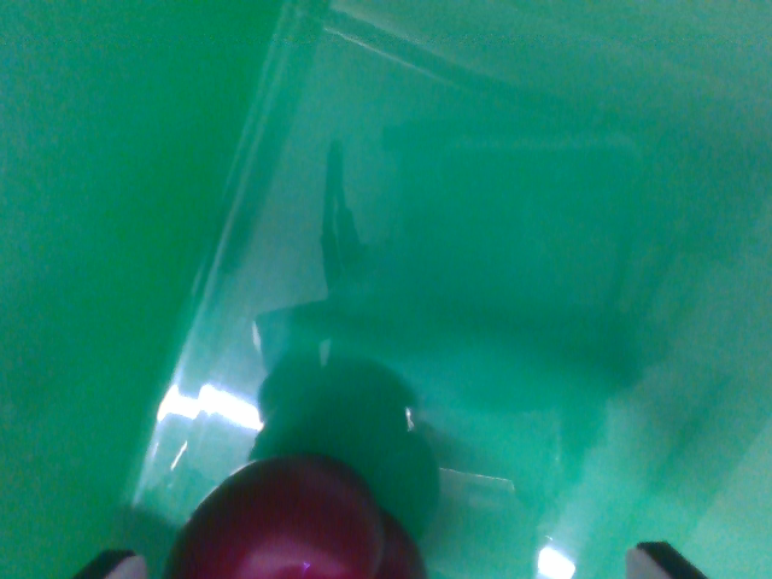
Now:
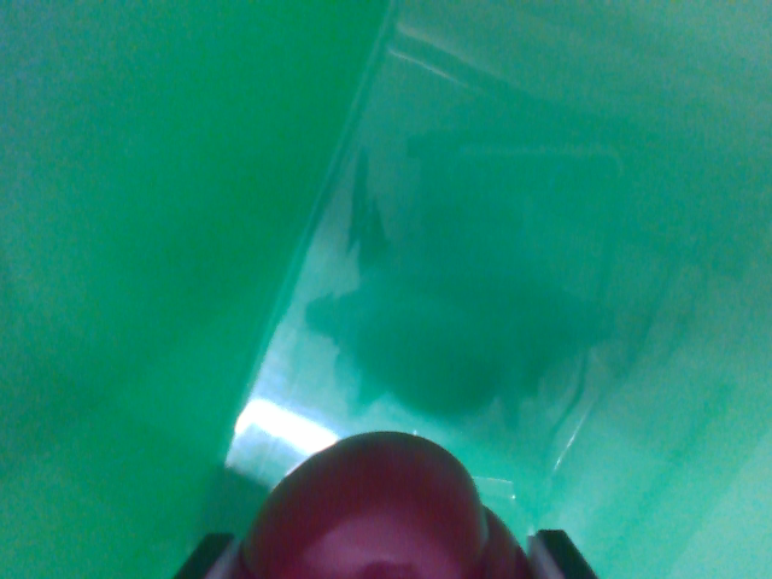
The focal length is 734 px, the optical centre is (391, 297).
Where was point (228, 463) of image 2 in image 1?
[138, 501]
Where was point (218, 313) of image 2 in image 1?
[96, 331]
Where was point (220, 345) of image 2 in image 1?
[105, 368]
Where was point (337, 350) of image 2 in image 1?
[257, 367]
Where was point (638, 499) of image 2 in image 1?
[608, 529]
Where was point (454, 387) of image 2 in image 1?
[393, 406]
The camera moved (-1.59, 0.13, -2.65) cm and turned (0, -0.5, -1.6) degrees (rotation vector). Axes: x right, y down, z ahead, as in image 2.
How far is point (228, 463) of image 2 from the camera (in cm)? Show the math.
In image 1: (138, 501)
Lens distortion: small
With the camera's turn undone = (138, 501) rotated by (0, 0.5, 1.6) degrees = (140, 493)
Parallax in x = 140 − 228 = -88 px
Pixels from centre = 140 − 391 = -251 px
Depth = (focal length × move right − pixels from centre × move ahead) ÷ parallax = (734 × (-1.59) − (-251) × (-2.65)) ÷ (-88) = (-1167.06 − 665.15) ÷ (-88) = -1832.21 ÷ (-88) = 20.8 cm
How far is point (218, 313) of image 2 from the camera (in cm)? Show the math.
In image 1: (96, 331)
Lens distortion: small
With the camera's turn undone = (96, 331) rotated by (0, 0.5, 1.6) degrees = (103, 323)
Parallax in x = 103 − 218 = -115 px
Pixels from centre = 103 − 391 = -288 px
Depth = (focal length × move right − pixels from centre × move ahead) ÷ parallax = (734 × (-1.59) − (-288) × (-2.65)) ÷ (-115) = (-1167.06 − 763.2) ÷ (-115) = -1930.26 ÷ (-115) = 16.8 cm
